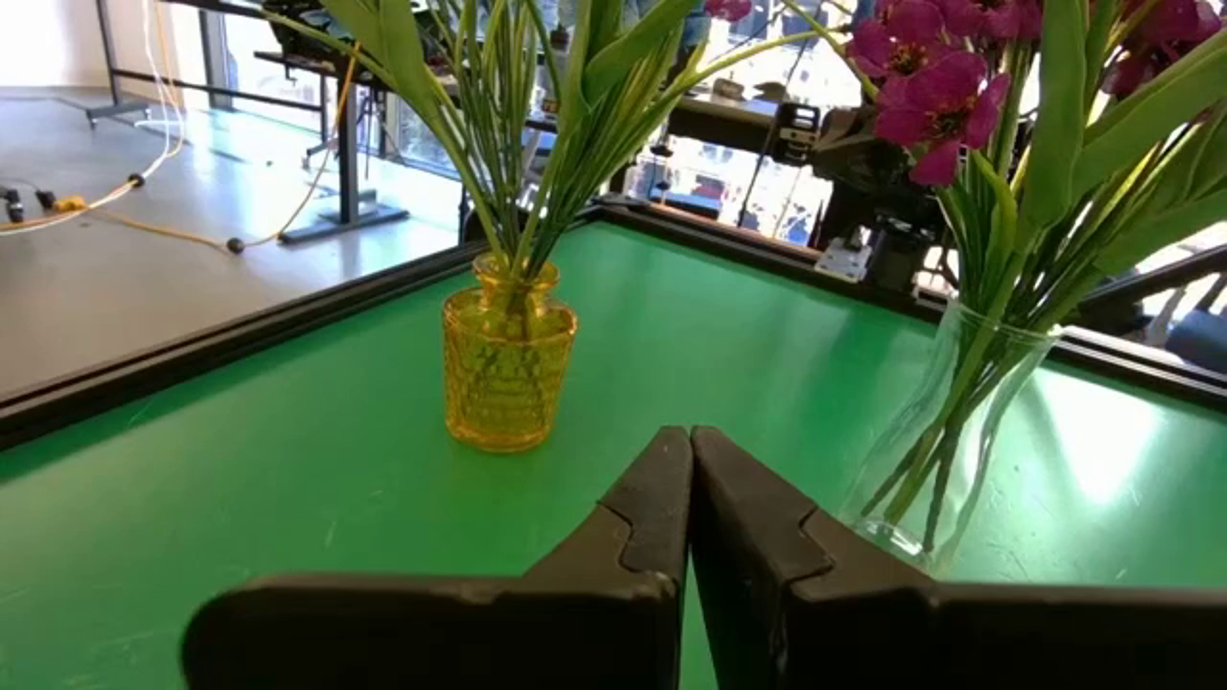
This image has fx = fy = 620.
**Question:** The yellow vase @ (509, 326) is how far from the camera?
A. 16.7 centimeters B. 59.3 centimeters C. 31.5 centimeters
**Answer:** C

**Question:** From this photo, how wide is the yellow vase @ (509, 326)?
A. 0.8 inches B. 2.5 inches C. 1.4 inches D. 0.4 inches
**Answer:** B

